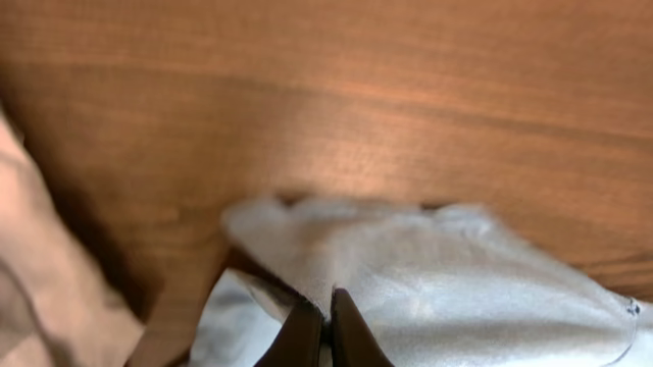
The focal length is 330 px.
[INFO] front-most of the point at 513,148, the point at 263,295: the point at 263,295
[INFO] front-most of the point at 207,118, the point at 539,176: the point at 207,118
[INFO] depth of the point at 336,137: 232 millimeters
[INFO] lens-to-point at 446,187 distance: 244 millimeters
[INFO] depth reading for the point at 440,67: 243 millimeters
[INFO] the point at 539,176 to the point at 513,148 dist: 31 millimeters
